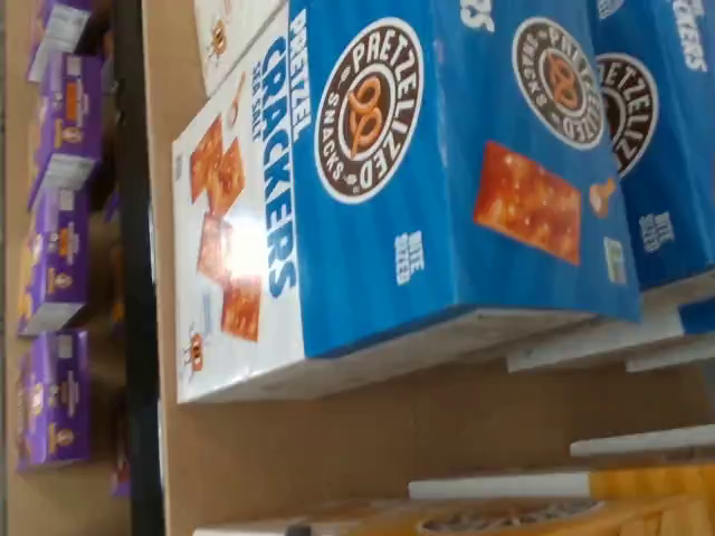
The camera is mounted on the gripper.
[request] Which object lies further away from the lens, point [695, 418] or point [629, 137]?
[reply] Point [695, 418].
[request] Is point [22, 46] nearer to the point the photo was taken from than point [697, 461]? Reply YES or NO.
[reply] NO.
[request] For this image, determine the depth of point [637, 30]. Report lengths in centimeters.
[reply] Around 26.5 cm.
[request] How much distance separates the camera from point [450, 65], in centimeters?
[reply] Around 18.1 cm.
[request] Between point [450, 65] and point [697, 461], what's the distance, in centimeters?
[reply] Around 18.2 cm.
